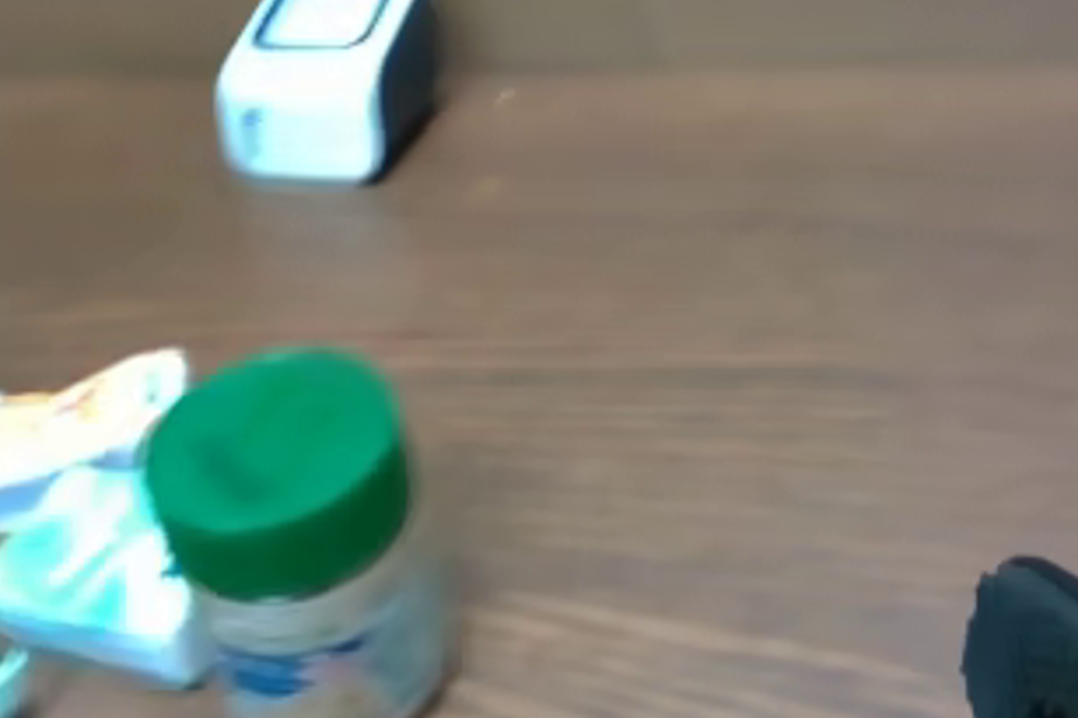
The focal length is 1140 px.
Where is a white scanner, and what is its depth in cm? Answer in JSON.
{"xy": [330, 57], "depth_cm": 55.9}
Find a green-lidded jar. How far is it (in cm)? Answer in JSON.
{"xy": [302, 534], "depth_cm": 25.1}
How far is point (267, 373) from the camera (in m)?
0.300
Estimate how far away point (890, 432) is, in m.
0.355
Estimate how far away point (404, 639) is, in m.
0.276
